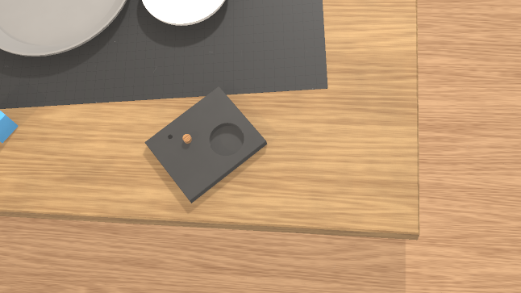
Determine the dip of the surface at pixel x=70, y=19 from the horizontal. ~0°.
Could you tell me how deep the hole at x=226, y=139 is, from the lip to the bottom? ~0.9 centimetres.
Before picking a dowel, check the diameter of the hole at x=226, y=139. ~4.1 centimetres.
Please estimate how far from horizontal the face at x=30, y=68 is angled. ~0°.
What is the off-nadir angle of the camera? ~21°.
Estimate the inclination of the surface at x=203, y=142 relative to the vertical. ~90°.
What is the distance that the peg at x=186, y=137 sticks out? ~0.6 centimetres.
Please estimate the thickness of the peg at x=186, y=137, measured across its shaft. ~1.0 centimetres.
